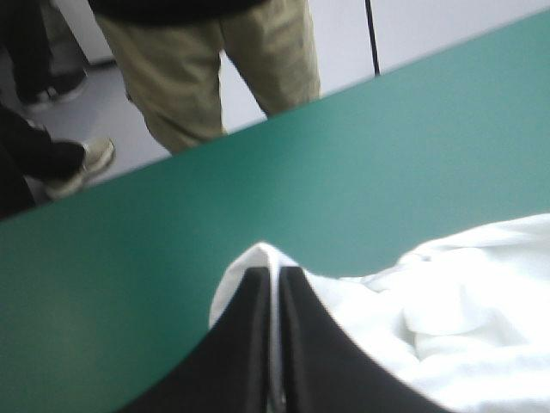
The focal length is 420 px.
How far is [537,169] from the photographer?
0.504 metres

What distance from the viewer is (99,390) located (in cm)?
42.9

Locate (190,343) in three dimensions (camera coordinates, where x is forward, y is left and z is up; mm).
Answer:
(443, 84, -164)

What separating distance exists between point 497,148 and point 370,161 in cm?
15.2

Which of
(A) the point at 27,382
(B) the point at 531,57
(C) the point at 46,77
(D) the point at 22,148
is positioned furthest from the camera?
(C) the point at 46,77

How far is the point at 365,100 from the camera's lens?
1.949 feet

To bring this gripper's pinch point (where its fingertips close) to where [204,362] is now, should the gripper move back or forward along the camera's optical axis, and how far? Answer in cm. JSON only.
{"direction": "back", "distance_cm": 4.8}

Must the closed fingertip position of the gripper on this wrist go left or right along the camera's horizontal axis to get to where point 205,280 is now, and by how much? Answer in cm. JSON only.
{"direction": "left", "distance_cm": 7.5}

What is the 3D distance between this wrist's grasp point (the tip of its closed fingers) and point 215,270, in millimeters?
375

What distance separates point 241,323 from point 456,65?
62.1cm

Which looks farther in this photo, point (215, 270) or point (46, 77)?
point (46, 77)

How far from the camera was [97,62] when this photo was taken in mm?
2022

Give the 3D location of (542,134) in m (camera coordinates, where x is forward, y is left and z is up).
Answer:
(0.530, -0.334, 0.063)

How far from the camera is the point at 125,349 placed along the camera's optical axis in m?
0.447

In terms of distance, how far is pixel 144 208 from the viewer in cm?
54.0

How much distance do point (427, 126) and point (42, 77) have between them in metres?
1.789

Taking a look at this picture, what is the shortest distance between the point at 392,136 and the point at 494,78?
17.2 centimetres

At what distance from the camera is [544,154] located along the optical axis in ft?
1.688

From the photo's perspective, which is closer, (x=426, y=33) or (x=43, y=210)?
(x=43, y=210)

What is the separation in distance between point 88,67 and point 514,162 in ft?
6.471

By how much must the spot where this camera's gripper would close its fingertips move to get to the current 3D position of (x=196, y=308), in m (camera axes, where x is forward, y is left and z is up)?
(0.342, 0.083, -0.102)

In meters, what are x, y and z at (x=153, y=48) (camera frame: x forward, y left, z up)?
(0.708, 0.196, 0.226)

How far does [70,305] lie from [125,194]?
0.149 metres

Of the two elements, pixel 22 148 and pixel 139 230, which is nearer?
pixel 139 230

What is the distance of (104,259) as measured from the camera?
1.666 ft

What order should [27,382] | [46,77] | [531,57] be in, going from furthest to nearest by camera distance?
1. [46,77]
2. [531,57]
3. [27,382]

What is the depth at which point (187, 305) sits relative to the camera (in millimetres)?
465
